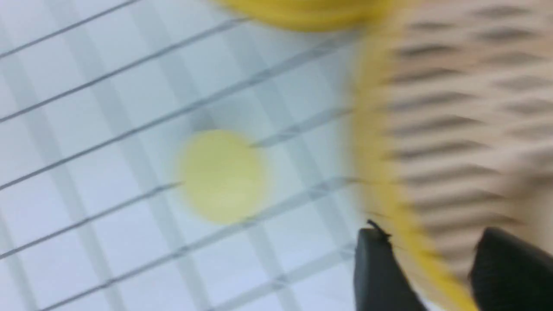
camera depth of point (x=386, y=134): 21.1 cm
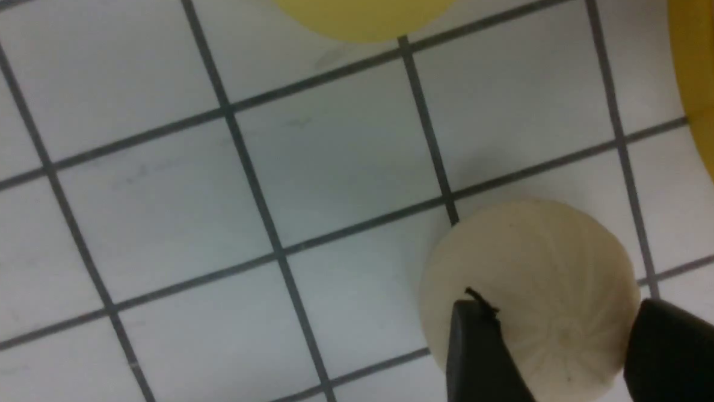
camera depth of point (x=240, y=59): 13.6 cm
